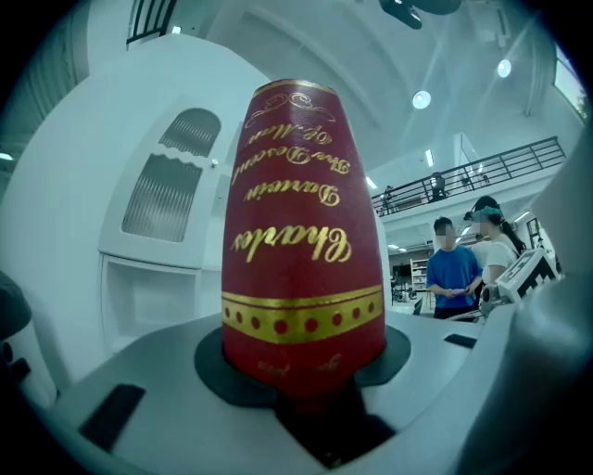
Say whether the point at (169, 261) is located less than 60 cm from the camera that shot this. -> Yes
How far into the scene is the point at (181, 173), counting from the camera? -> About 33.1 cm
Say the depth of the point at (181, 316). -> About 40.9 cm
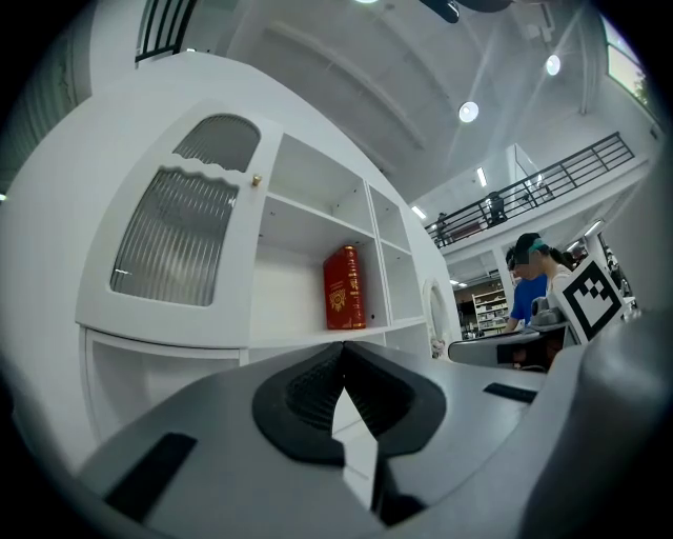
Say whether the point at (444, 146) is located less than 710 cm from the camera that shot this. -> Yes
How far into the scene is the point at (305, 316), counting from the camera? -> About 54.8 cm
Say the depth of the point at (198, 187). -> About 22.8 cm
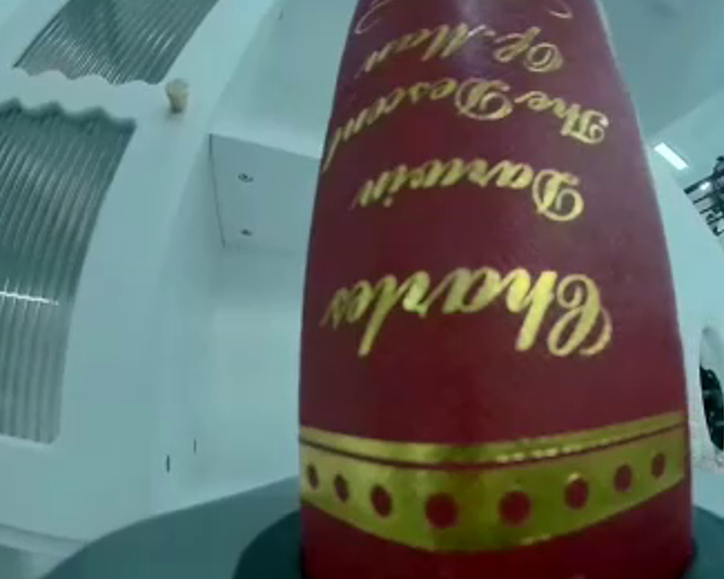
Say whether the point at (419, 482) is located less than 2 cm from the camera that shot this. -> No
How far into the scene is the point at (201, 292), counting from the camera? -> About 39.8 cm
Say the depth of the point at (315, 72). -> About 54.6 cm
